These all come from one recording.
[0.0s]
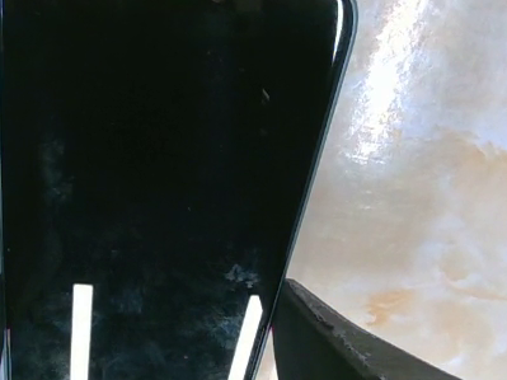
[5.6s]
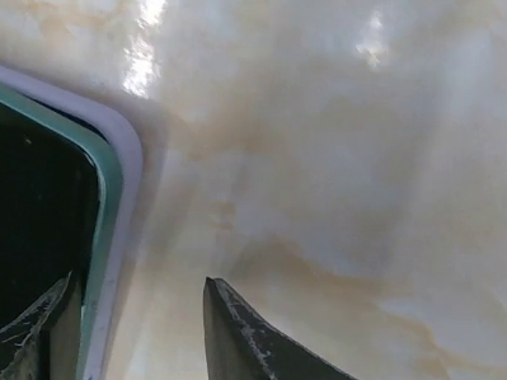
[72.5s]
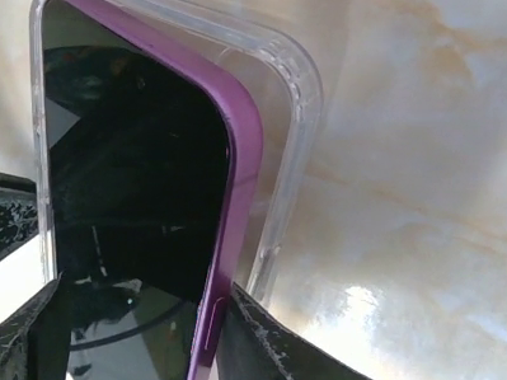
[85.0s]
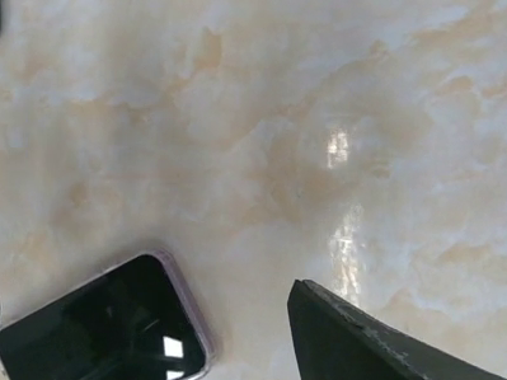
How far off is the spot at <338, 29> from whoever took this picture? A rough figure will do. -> roughly 10 inches
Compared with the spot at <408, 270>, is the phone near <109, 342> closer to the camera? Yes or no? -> no
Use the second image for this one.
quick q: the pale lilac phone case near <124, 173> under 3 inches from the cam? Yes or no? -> no
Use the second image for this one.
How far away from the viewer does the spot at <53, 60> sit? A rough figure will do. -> roughly 6 inches
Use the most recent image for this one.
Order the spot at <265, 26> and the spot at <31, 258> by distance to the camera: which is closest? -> the spot at <265, 26>
